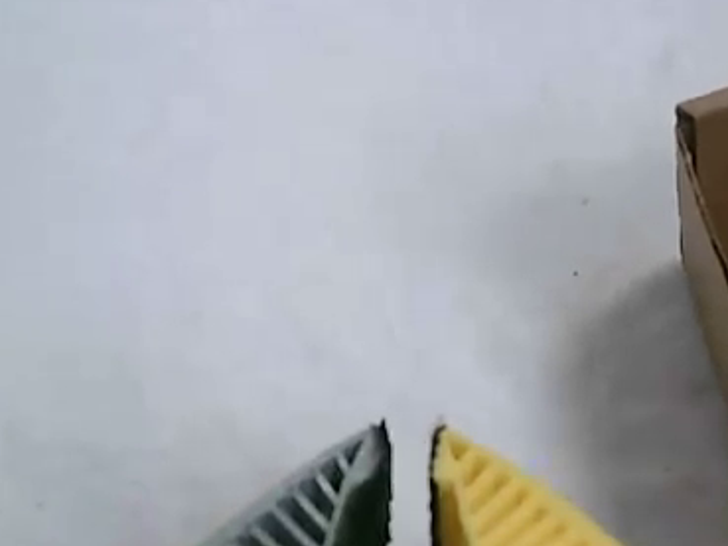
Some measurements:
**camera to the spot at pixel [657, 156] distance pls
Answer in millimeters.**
219 mm.

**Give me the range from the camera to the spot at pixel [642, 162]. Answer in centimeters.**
21.9 cm.

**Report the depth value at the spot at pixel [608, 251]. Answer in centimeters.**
20.9 cm.

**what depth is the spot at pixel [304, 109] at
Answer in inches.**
10.4 in.

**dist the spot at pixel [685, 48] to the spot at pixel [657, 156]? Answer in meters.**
0.037 m.

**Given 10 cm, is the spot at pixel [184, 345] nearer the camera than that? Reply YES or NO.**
NO.

